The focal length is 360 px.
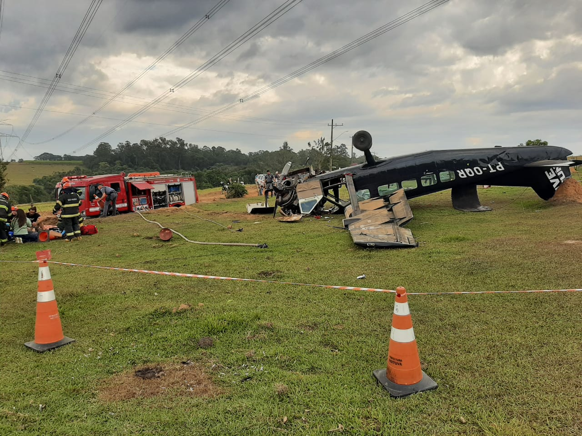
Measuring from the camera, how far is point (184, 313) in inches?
189

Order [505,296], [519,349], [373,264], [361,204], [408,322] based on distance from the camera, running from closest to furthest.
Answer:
[408,322] → [519,349] → [505,296] → [373,264] → [361,204]

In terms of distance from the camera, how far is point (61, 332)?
412cm

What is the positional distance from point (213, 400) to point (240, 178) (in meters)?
53.8

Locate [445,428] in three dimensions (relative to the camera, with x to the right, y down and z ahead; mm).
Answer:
(1118, 1523, 2564)

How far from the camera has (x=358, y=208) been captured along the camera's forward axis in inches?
472

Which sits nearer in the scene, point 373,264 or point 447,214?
point 373,264

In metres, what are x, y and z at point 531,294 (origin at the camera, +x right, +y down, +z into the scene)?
(3.32, 1.05, 4.90)

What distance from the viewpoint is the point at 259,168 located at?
77.4 metres

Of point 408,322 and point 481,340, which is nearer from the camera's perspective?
point 408,322

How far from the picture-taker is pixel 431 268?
258 inches

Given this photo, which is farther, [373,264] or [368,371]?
[373,264]

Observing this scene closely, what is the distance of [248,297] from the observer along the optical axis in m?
5.47

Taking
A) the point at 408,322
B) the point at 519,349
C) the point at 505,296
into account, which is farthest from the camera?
the point at 505,296

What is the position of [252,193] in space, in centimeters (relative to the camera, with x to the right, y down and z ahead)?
(-349, -216, 3186)

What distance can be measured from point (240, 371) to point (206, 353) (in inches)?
21.4

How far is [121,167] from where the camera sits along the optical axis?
64812 mm

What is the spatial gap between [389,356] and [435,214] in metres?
11.6

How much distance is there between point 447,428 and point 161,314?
145 inches

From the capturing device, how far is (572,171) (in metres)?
22.9

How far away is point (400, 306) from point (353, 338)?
1.13 m

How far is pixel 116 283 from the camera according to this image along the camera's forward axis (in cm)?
640

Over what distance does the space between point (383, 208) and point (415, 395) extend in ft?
28.0
